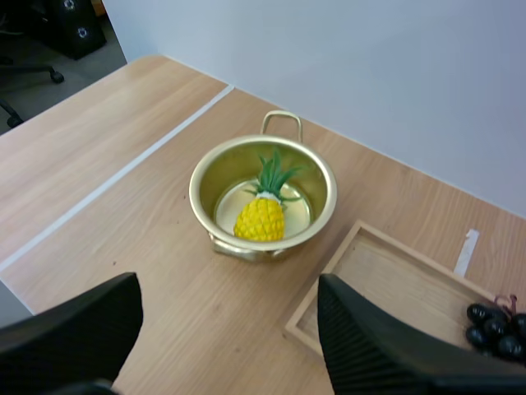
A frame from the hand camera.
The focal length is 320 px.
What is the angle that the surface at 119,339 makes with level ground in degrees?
87°

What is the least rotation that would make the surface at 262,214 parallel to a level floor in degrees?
7°

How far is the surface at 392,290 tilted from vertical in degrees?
90°

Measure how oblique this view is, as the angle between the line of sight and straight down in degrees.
37°

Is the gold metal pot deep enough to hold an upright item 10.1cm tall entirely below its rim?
no

